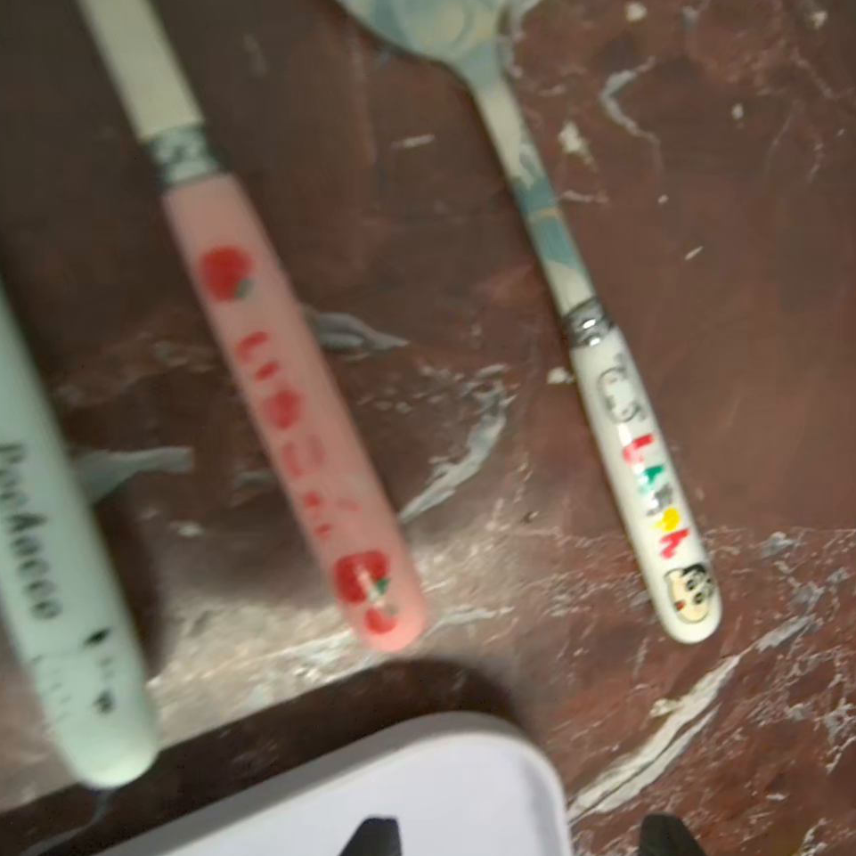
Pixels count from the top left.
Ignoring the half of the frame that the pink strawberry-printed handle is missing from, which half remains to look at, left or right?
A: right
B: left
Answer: B
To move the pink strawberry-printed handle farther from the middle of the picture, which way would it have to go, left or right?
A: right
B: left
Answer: B
